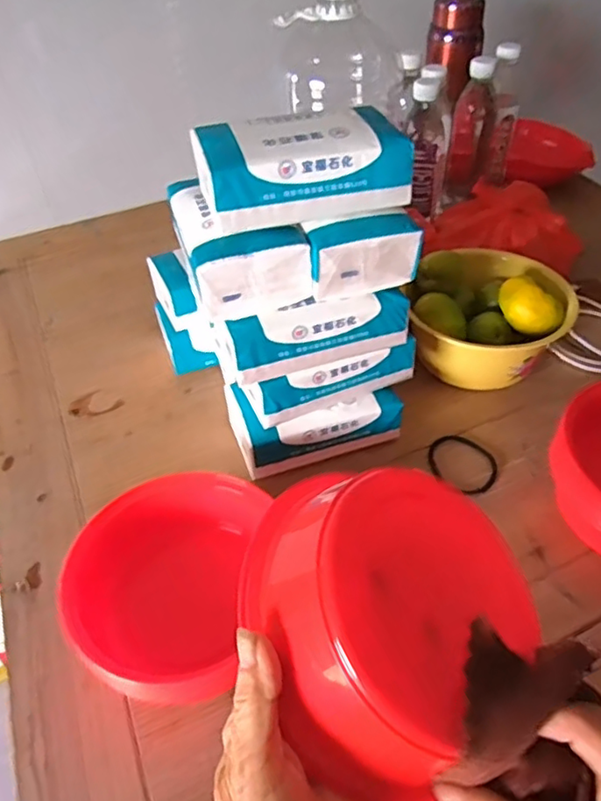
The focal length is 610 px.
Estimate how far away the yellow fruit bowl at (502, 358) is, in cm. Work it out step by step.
Endpoints: (410, 316), (578, 316)
Real size ≈ 18.7 cm
Apparent size = 578 − 410 = 168 px
Distance from the camera = focal length × real size / apparent size = 610 × 18.7 / 168 = 67.9 cm
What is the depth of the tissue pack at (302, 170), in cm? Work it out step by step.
Endpoints: (198, 181), (414, 151)
Real size ≈ 17.2 cm
Apparent size = √((414 − 198)² + (181 − 151)²) = 218 px
Distance from the camera = focal length × real size / apparent size = 610 × 17.2 / 218 = 48.1 cm
